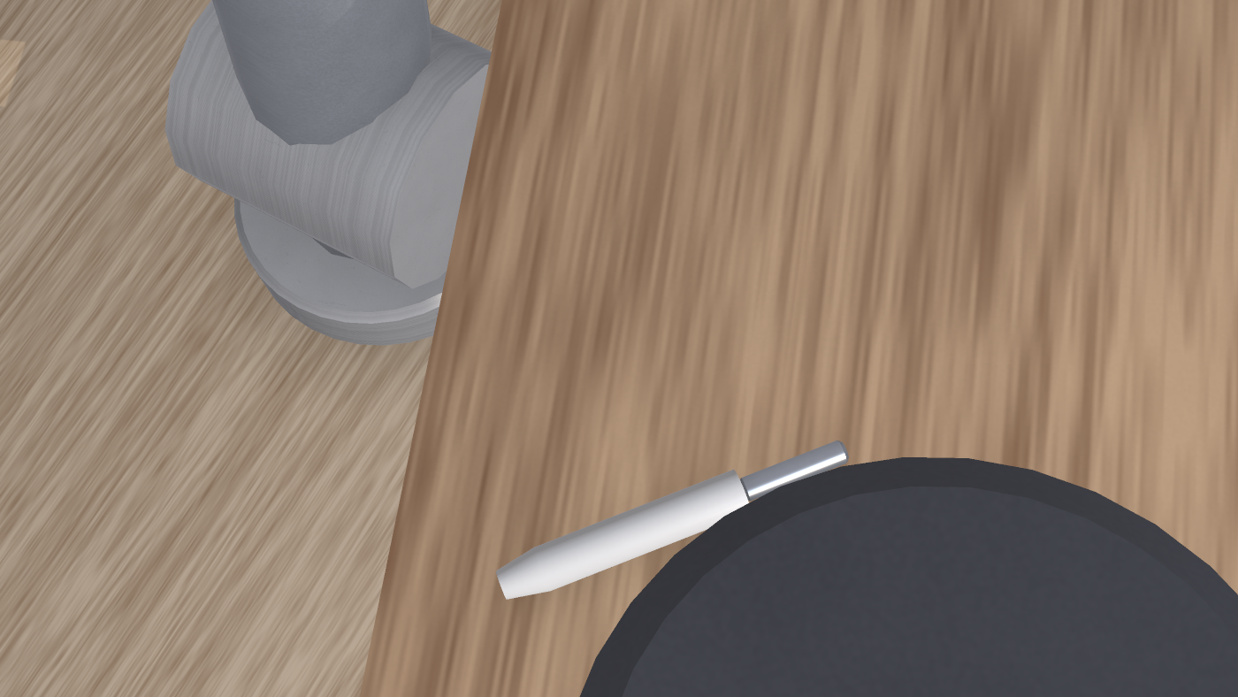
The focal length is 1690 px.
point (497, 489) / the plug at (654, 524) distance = 0.03m.
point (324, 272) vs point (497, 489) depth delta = 0.51m.
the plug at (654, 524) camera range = 0.27m.
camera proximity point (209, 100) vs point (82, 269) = Point (209, 100).
